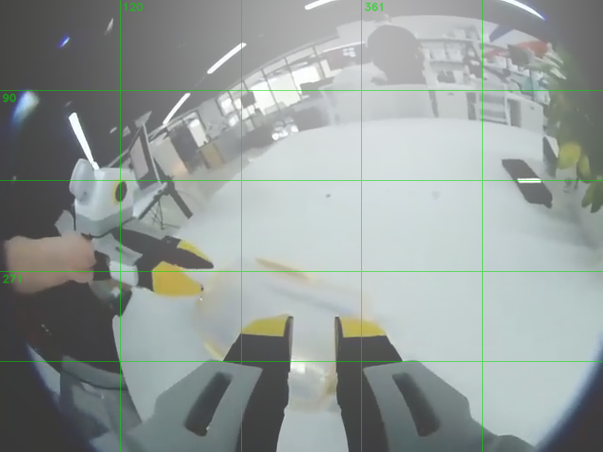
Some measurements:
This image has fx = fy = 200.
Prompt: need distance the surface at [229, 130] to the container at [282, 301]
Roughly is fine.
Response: 5.21 meters

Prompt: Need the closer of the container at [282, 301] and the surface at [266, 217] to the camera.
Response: the container at [282, 301]

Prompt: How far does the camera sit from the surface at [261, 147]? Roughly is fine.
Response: 4.36 meters

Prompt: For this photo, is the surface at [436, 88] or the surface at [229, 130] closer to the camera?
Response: the surface at [436, 88]

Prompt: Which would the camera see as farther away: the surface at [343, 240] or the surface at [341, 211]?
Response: the surface at [341, 211]

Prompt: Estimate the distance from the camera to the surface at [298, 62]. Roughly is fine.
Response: 3.79 meters

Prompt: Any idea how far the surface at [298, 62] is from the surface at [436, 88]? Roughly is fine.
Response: 3.77 meters

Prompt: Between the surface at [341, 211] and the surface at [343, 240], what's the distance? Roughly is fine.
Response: 0.07 meters

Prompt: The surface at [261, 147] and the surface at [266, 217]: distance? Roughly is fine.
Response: 4.51 meters

